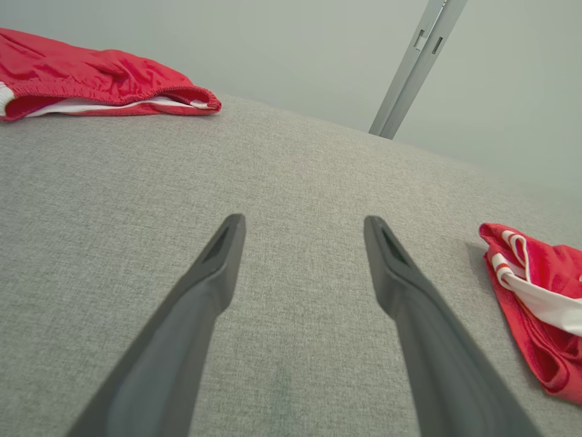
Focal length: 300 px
Say whether the surface at (156, 65) sits closer to the lens than the surface at (226, 194) does. Reply YES or NO.
NO

Which one is more distant from the lens: the surface at (56, 210) or the surface at (535, 14)?
The surface at (535, 14)

Is the camera more than 0.29 m away from the surface at (353, 314)? Reply YES or NO.
NO

So how far is the surface at (56, 210) from the surface at (524, 370)?
Around 0.330 m

Estimate the distance between the camera and the surface at (168, 275).
Around 0.177 m

How far from the camera would you say the surface at (524, 370) is?
Around 0.197 m

